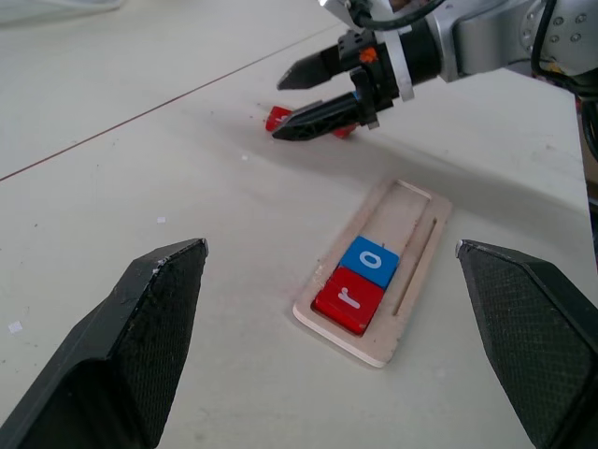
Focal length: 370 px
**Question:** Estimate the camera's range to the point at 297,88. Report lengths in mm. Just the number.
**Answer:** 331

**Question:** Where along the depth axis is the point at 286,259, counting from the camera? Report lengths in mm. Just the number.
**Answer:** 226

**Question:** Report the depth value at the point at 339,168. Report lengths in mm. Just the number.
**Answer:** 304

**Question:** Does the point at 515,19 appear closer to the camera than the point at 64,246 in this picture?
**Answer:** No

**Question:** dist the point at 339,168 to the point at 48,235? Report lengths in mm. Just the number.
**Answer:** 206

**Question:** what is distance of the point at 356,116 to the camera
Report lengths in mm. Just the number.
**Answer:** 289

